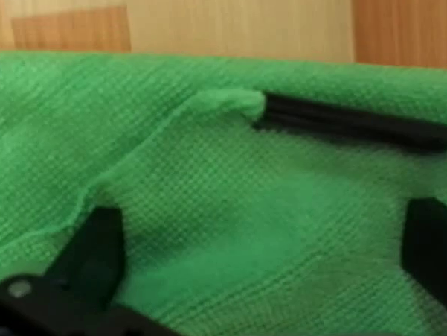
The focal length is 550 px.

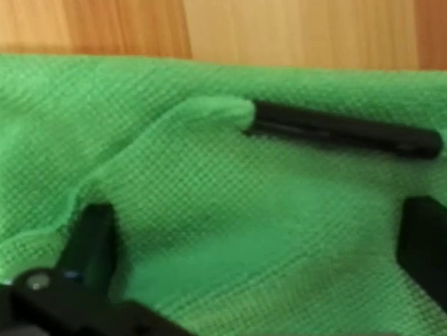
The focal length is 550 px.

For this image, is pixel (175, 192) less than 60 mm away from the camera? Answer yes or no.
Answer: No.
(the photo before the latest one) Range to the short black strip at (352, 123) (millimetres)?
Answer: 155
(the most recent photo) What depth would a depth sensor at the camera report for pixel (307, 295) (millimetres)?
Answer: 164
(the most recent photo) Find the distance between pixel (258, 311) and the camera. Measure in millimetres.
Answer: 161
